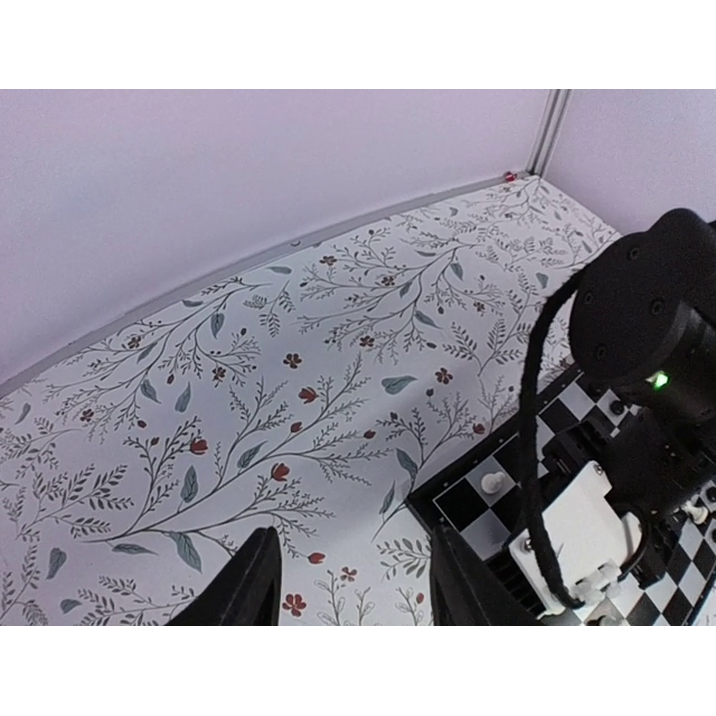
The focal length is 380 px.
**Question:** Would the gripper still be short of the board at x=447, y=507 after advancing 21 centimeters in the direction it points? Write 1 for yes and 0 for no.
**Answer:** 0

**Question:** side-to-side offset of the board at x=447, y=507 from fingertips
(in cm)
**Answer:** 6.9 centimeters to the right

